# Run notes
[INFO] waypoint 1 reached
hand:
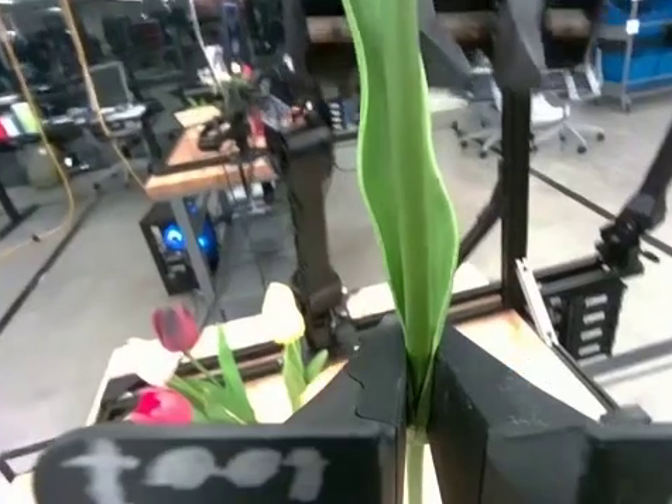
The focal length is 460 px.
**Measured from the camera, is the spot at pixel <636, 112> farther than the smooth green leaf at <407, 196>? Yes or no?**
yes

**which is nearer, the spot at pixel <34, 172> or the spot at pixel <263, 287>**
the spot at pixel <263, 287>

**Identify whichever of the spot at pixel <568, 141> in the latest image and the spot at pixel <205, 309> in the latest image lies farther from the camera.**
the spot at pixel <568, 141> in the latest image

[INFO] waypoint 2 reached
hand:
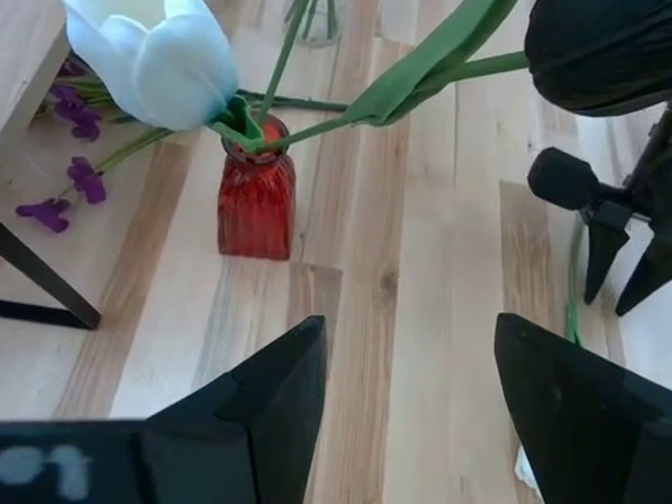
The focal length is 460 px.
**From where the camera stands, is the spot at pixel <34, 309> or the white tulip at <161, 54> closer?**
the white tulip at <161, 54>

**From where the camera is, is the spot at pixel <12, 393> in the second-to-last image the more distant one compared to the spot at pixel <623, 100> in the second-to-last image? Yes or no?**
no

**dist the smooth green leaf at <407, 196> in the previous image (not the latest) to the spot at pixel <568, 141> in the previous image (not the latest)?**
4.50 m

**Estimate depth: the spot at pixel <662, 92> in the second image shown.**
0.08 m

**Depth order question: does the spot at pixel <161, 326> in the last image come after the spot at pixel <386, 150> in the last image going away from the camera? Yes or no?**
no

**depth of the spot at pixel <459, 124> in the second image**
0.43 m

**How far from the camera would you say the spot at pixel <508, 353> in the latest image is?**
0.09 m

